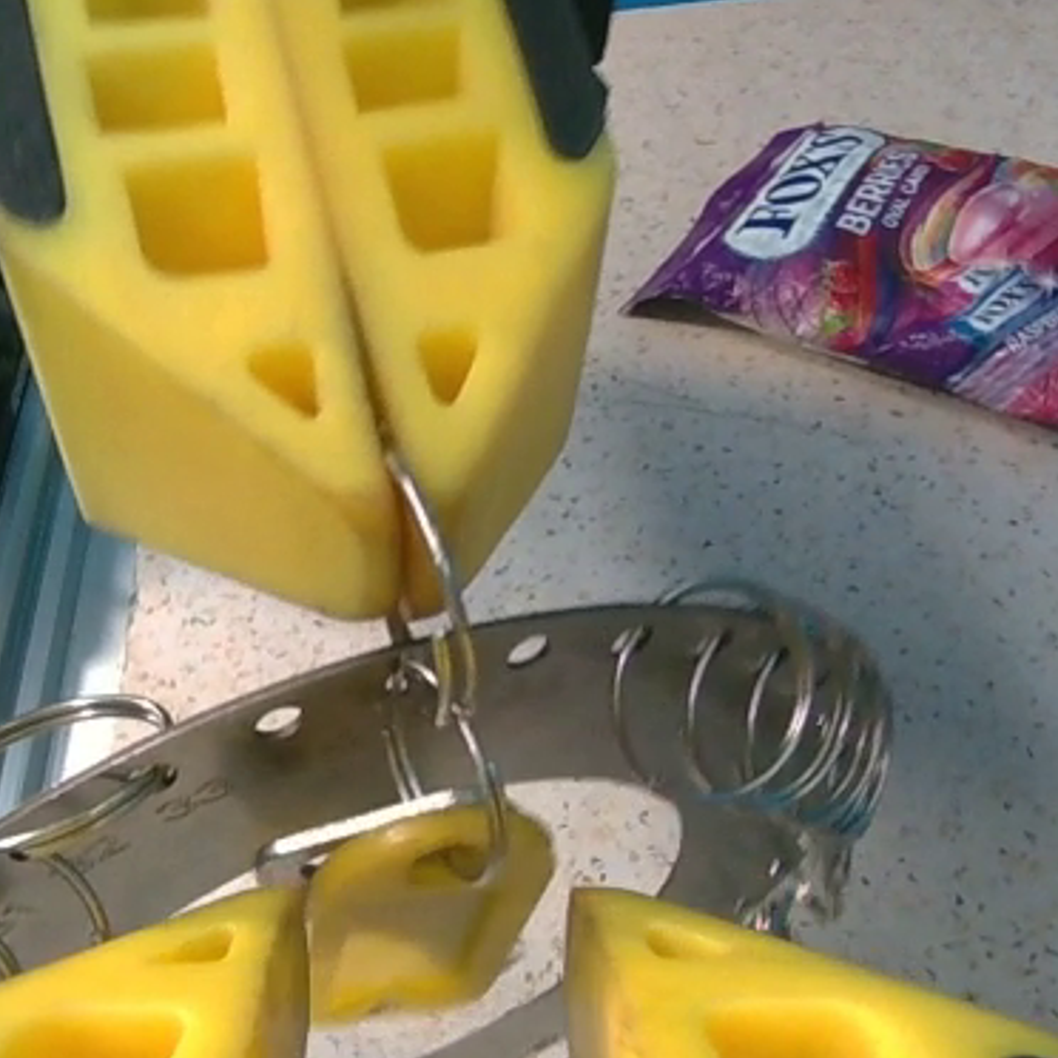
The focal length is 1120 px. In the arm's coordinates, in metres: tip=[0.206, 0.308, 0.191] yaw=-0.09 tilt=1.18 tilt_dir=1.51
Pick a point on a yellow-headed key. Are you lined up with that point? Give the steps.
Yellow-headed key: pixel (405, 934)
Where the gripper would land if lowered straight down: (452, 1032)
Offset right in the image ≈ -0.005 m
Offset up in the image ≈ 0.006 m
Image right, in the arm's axes = (cos(yaw), sin(yaw)) = (cos(-0.09), sin(-0.09)) = (0.996, -0.090)
Image up, in the arm's axes = (-sin(yaw), cos(yaw)) = (0.090, 0.996)
Move = offset right × image right + offset up × image up = -0.005 × (0.996, -0.090) + 0.006 × (0.090, 0.996) = (-0.004, 0.006) m
Target = tip + move = (0.206, 0.308) + (-0.004, 0.006) = (0.202, 0.314) m
Length of the move = √((-0.004)² + 0.006²) = 0.007 m
Lined up (within 0.02 m)? 0.007 < 0.02, so yes
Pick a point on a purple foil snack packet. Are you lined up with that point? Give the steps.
Purple foil snack packet: pixel (999, 280)
Where the gripper would land if lowered straight down: (452, 1032)
Offset right in the image ≈ 0.175 m
Offset up in the image ≈ 0.263 m
Image right, in the arm's axes = (cos(yaw), sin(yaw)) = (cos(-0.09), sin(-0.09)) = (0.996, -0.090)
Image up, in the arm's axes = (-sin(yaw), cos(yaw)) = (0.090, 0.996)
Move = offset right × image right + offset up × image up = 0.175 × (0.996, -0.090) + 0.263 × (0.090, 0.996) = (0.198, 0.246) m
Target = tip + move = (0.206, 0.308) + (0.198, 0.246) = (0.404, 0.554) m
Length of the move = √(0.198² + 0.246²) = 0.316 m
Lined up (within 0.02 m)? 0.316 ≥ 0.02, so no
